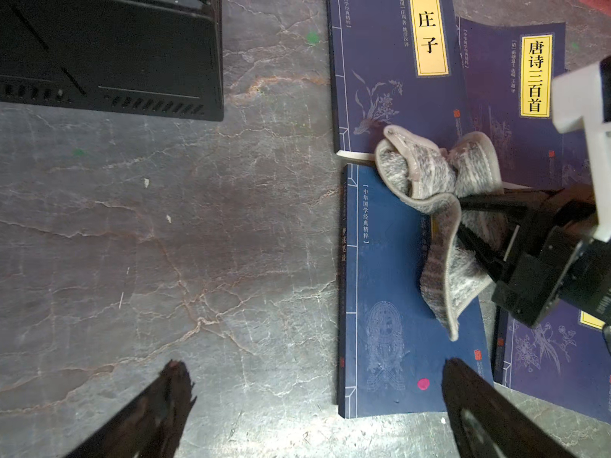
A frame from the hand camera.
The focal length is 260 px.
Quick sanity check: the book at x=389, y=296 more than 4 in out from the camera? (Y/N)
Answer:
Y
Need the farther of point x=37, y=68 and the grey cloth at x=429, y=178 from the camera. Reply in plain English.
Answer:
Of the pair point x=37, y=68 and the grey cloth at x=429, y=178, the one farther out is the grey cloth at x=429, y=178.
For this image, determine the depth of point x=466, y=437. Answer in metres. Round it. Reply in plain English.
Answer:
In camera coordinates, point x=466, y=437 has a depth of 0.08 m.
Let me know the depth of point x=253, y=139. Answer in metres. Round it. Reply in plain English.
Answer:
The depth of point x=253, y=139 is 0.22 m.
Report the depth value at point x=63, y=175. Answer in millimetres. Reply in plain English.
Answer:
Along the camera's viewing axis, point x=63, y=175 is 179 mm out.
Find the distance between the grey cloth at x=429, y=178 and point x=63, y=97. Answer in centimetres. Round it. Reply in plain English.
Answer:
As the crow flies, the grey cloth at x=429, y=178 to point x=63, y=97 is 27 cm.
